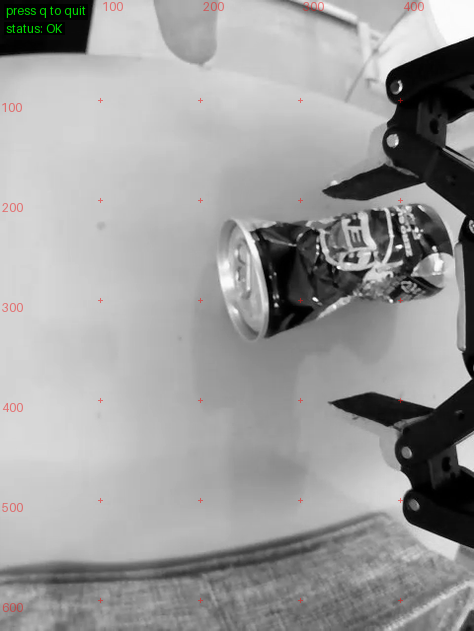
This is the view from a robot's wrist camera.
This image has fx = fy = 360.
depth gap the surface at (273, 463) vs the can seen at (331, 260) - 4.9 cm
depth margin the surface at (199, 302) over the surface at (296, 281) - 3.8 cm
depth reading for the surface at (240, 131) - 16.8 cm
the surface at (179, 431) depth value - 16.7 cm
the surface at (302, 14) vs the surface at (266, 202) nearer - the surface at (266, 202)
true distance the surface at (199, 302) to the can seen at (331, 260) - 6.4 cm
